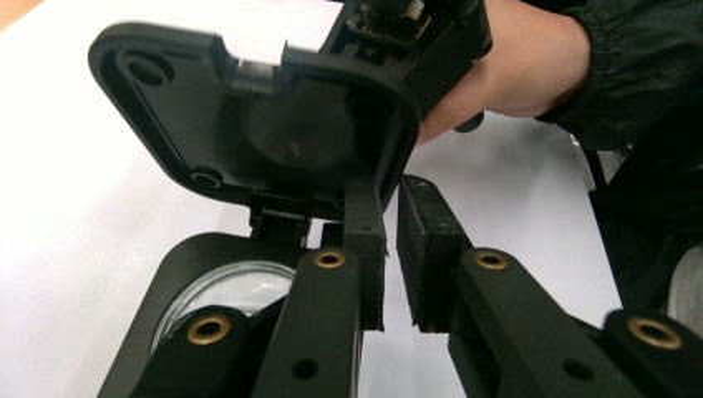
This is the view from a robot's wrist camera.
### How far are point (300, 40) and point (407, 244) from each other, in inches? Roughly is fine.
13in

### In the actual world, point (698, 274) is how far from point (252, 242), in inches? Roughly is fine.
13in

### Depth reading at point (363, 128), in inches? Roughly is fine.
3in

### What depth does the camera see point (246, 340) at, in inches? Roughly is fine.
2in

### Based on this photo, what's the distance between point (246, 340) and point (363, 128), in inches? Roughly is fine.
2in

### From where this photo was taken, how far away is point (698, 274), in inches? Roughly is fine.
11in

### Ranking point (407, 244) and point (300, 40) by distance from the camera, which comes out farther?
Point (300, 40)

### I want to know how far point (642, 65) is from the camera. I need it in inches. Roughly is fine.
7in

